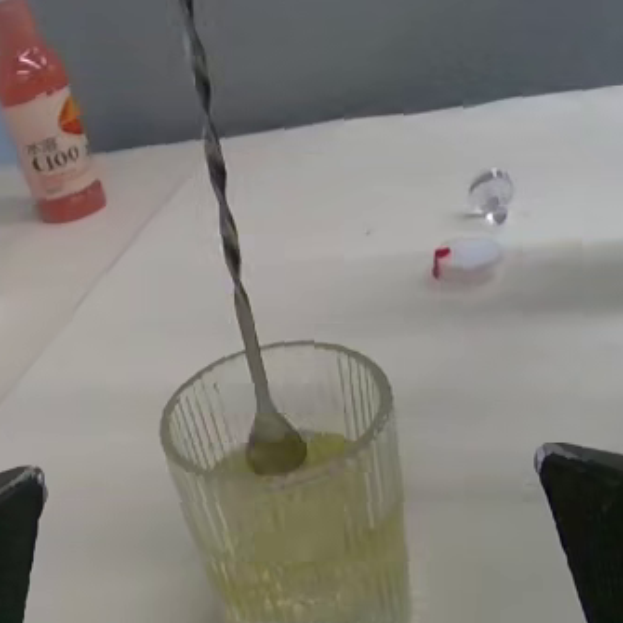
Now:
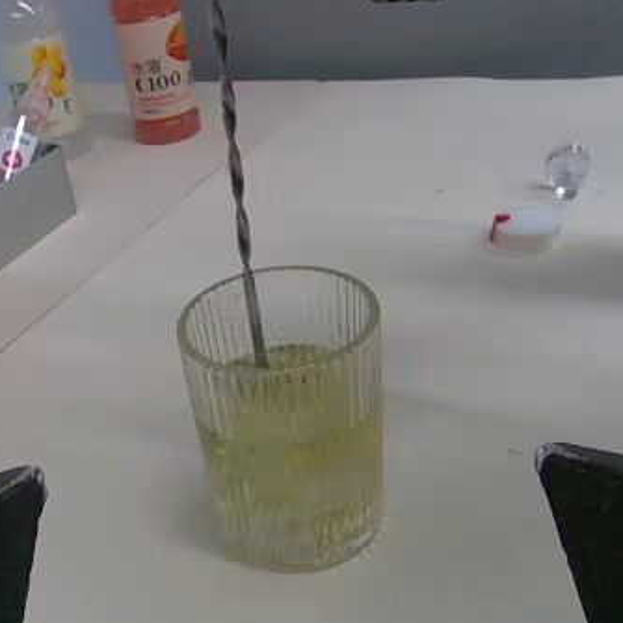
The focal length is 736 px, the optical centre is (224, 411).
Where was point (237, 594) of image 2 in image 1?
out of view
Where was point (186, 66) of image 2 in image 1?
[83, 139]
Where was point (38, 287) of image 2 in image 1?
out of view
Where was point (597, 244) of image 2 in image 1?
[542, 264]
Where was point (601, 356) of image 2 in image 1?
[583, 379]
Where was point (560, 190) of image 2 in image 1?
[489, 216]
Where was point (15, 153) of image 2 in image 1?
out of view
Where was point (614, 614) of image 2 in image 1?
on the gripper
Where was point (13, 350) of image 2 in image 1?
out of view
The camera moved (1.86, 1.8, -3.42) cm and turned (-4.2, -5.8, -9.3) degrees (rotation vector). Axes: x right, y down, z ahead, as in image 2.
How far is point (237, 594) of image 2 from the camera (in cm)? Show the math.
Match in image 1: out of view, so can't triangulate
Depth by eye ~ 27.3 cm
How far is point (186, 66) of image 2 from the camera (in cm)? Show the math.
Match in image 1: (83, 139)
Lens distortion: small
Corrected for the turn = (83, 139) rotated by (4.2, 5.8, 9.3) degrees = (206, 66)
Parallax in x = 206 - 186 = 20 px
Pixels from centre = 206 - 224 = -18 px
Depth = (focal length * move right - pixels from centre * move ahead) / parallax = (736 * 1.86 - (-18) * (-3.42)) / 20 = (1368.96 - 61.56) / 20 = 1307.4 / 20 = 65.4 cm
